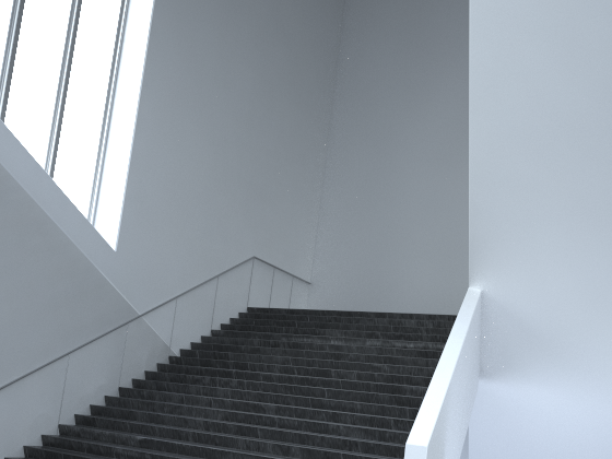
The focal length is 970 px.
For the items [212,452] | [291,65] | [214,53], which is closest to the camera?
[212,452]

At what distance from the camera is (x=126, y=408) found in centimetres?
1569

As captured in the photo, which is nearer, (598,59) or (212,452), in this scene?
(598,59)

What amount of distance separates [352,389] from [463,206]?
8.19 meters

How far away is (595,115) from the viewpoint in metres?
11.6

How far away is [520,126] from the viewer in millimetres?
12540

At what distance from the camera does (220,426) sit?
13854mm

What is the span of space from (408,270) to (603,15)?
39.9 ft

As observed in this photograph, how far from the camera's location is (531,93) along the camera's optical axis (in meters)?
12.1

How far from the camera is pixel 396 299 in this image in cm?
2240

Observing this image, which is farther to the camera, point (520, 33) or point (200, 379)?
point (200, 379)

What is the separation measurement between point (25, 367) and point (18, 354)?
277mm

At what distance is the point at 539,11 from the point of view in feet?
37.0

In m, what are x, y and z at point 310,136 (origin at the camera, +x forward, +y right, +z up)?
(23.69, 0.13, 2.25)

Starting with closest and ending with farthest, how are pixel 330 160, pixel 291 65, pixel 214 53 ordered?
pixel 214 53 → pixel 291 65 → pixel 330 160

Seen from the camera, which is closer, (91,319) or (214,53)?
(91,319)

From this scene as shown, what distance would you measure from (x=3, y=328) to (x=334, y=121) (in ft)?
42.1

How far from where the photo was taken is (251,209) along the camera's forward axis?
20.8 metres

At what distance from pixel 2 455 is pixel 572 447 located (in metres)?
9.24

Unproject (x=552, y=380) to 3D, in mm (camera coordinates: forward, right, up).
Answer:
(15489, 4012, -2460)

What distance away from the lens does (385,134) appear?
2370 cm

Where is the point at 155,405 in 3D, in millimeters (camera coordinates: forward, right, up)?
(15241, -2362, -2780)

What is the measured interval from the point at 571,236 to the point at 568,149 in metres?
1.48
